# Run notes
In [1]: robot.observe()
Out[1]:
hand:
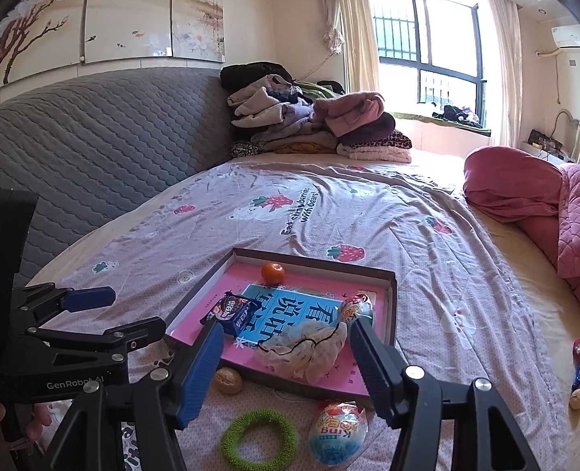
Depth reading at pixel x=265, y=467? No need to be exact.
approx. 15 cm
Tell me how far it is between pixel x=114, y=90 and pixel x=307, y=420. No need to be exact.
approx. 111 cm
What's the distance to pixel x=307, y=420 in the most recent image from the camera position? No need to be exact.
approx. 21 cm
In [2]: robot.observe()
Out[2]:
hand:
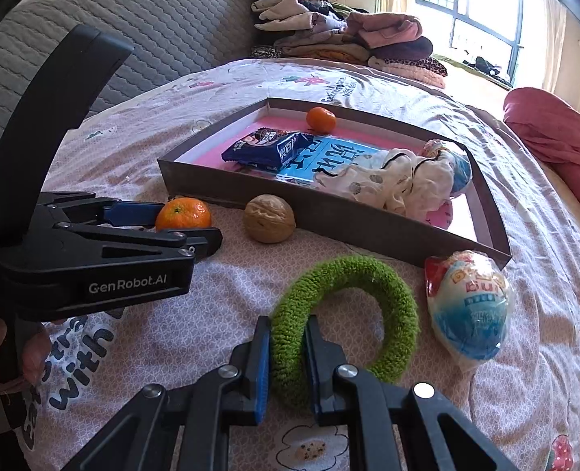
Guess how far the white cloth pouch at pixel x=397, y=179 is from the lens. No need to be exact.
approx. 15 cm
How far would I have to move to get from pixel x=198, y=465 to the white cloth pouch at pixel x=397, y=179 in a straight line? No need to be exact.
approx. 17 cm
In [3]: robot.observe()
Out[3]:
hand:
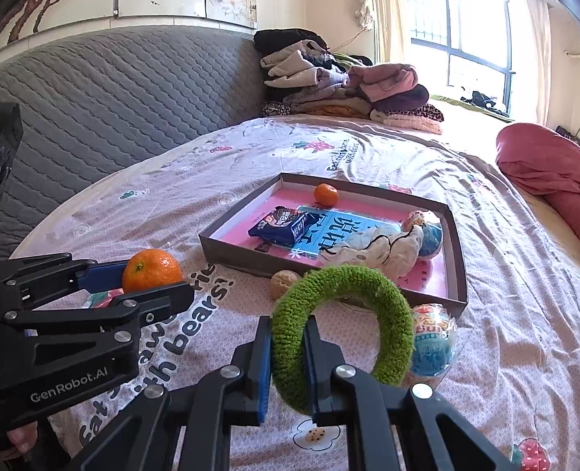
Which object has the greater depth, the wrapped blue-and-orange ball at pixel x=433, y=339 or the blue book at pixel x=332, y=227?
the blue book
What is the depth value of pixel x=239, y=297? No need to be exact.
approx. 24 cm
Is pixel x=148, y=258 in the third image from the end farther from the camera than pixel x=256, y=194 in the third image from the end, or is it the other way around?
pixel x=256, y=194 in the third image from the end
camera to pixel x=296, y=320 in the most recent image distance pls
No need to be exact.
approx. 10 cm
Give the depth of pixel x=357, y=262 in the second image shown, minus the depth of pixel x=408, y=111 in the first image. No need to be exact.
-227 cm
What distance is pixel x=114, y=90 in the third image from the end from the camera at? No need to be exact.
approx. 65 cm
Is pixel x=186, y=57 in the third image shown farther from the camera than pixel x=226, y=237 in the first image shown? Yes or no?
yes
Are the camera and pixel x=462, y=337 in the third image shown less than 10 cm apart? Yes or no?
no
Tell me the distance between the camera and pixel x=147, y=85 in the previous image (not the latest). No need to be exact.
approx. 63 cm
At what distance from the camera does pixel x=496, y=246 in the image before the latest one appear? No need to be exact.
approx. 15 cm
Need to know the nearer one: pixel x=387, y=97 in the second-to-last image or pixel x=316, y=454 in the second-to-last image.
pixel x=316, y=454 in the second-to-last image
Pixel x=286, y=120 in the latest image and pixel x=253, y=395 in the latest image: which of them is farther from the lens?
pixel x=286, y=120 in the latest image
